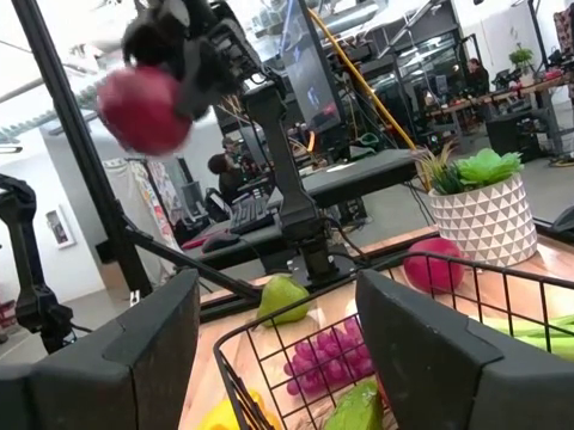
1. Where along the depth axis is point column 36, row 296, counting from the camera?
Maybe 753 millimetres.
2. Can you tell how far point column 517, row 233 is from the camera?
It's 607 millimetres away.
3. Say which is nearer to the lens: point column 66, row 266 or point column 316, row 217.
The nearer one is point column 316, row 217.
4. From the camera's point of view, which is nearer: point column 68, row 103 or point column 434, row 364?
I'd say point column 434, row 364.
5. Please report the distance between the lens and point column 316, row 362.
Around 444 millimetres.
